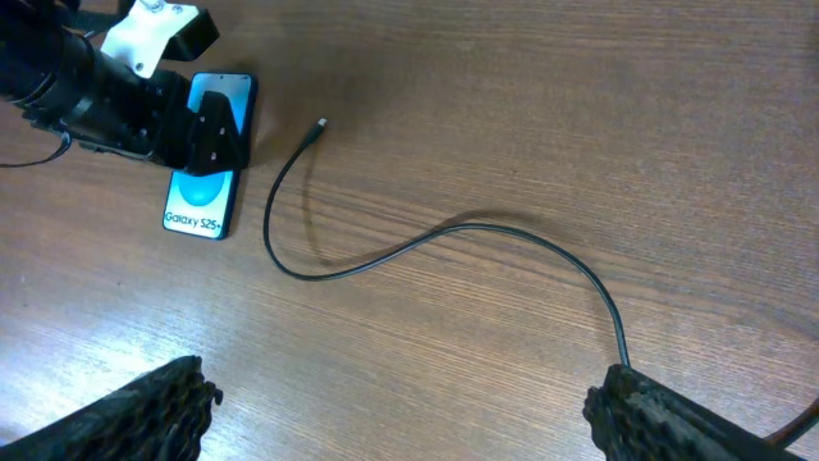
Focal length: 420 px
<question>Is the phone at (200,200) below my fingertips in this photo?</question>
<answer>No</answer>
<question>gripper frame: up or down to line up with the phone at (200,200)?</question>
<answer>Down</answer>
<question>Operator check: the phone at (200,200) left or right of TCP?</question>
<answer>Left</answer>
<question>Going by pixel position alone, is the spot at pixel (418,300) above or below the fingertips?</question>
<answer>Above</answer>
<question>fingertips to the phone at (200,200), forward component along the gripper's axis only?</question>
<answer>29.1 centimetres</answer>
